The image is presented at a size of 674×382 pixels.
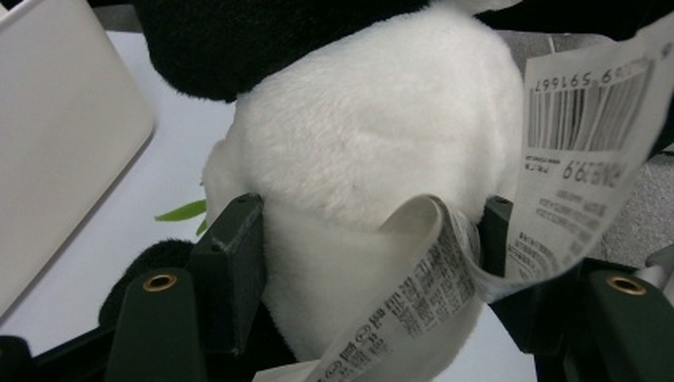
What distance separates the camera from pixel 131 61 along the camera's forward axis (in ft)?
1.321

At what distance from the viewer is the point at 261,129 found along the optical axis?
9.5 centimetres

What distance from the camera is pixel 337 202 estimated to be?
0.089m

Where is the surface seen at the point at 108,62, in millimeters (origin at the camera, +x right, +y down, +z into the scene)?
(-181, -101, 271)

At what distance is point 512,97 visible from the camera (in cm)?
9.2

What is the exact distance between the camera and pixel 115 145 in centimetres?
29.4

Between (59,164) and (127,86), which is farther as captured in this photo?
(127,86)

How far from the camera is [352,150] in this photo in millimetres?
88

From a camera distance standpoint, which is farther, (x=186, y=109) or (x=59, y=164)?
(x=186, y=109)

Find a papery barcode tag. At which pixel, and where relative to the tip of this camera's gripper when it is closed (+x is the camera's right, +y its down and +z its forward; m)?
(573, 150), offset (0.029, -0.014, -0.057)

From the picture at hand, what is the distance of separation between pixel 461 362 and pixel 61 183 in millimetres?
313

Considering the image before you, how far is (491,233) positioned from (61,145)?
293 mm

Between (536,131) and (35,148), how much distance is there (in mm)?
294

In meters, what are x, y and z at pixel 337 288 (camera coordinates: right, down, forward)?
(0.000, 0.026, 0.092)

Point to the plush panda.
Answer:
(374, 144)

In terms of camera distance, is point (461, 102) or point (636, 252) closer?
point (461, 102)

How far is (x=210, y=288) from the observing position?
0.070m

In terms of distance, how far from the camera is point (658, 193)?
103.9 cm
